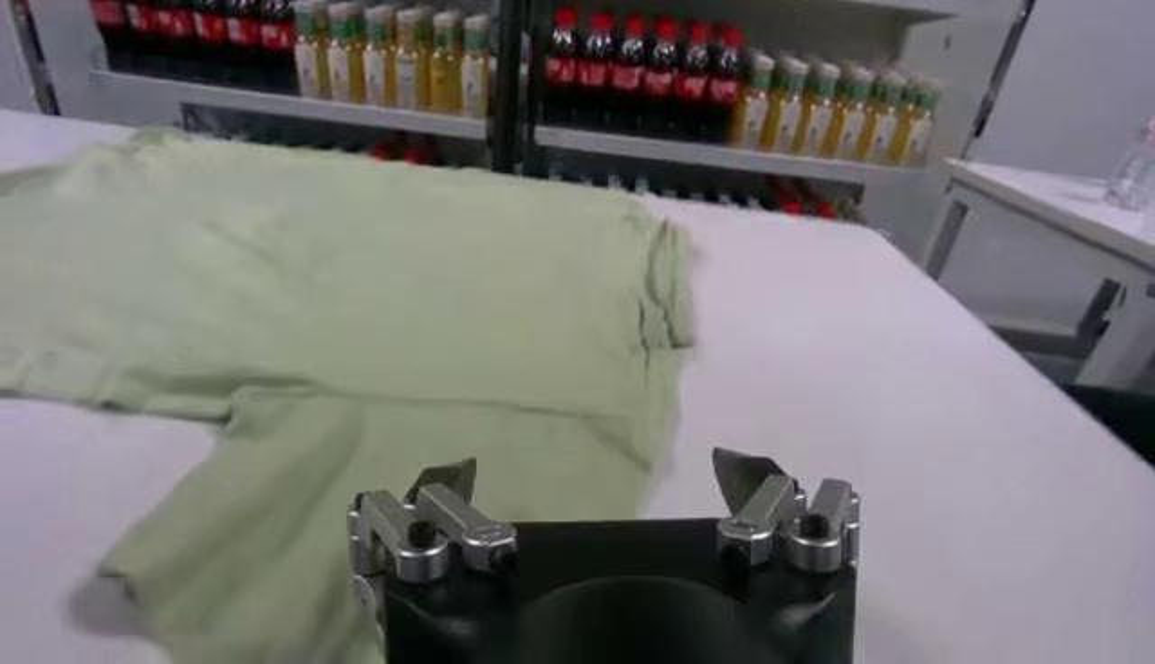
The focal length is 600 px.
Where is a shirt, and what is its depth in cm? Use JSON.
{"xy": [363, 271], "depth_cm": 42.6}
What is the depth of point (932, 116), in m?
1.294
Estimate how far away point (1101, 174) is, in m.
1.867
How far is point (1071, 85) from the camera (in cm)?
174.8
